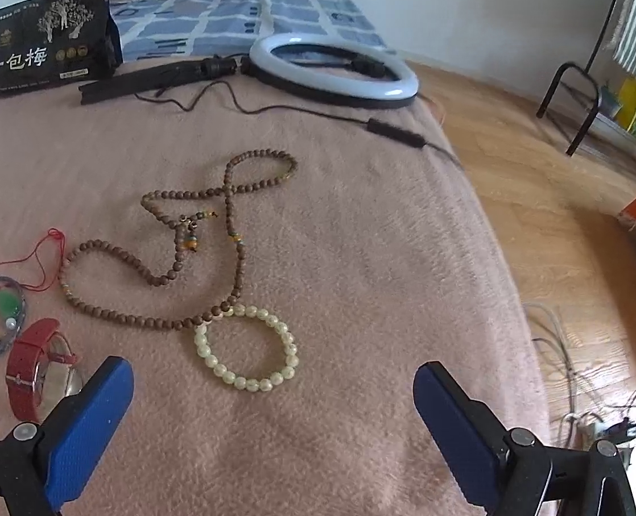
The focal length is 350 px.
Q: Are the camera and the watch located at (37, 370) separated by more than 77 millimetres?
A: Yes
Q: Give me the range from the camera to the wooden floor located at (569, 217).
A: 970 millimetres
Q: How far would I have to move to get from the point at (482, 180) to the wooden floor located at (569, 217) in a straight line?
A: 383 millimetres
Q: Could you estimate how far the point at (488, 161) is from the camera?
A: 1042 millimetres
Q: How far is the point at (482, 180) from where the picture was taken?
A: 962 millimetres
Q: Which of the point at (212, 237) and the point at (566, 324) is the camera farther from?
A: The point at (566, 324)
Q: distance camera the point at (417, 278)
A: 265 millimetres
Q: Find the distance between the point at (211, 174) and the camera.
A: 297 millimetres
